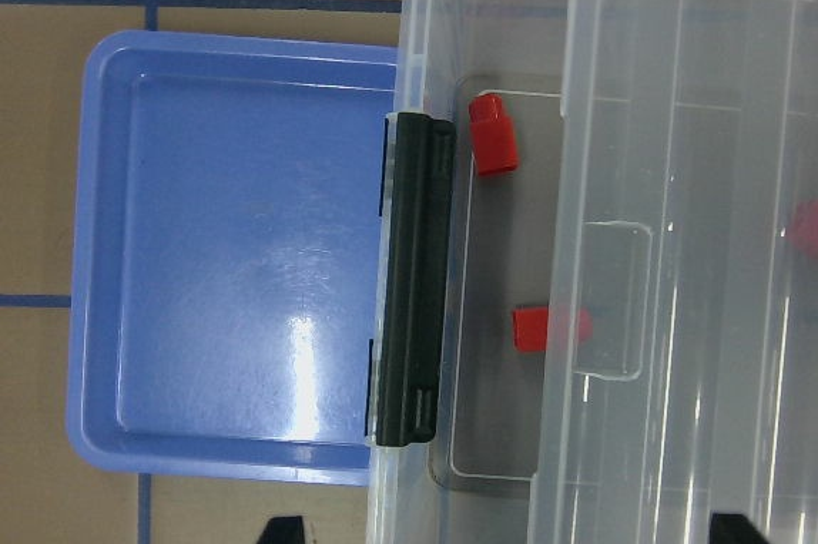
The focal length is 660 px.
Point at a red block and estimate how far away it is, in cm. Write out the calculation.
Pixel: (495, 150)
Endpoints: (485, 94), (499, 173)
Size in the image = √((499 − 485)² + (173 − 94)²) = 80 px
Real size ≈ 6.0 cm
Distance = focal length × real size ÷ size in the image = 660 × 6.0 ÷ 80 = 49.5 cm
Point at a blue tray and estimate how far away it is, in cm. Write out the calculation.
Pixel: (233, 150)
Endpoints: (212, 475), (242, 38)
Size in the image = √((242 − 212)² + (475 − 38)²) = 438 px
Real size ≈ 33.2 cm
Distance = focal length × real size ÷ size in the image = 660 × 33.2 ÷ 438 = 50.0 cm
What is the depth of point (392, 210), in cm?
35.2
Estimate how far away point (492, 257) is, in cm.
52.2
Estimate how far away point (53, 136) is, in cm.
52.1
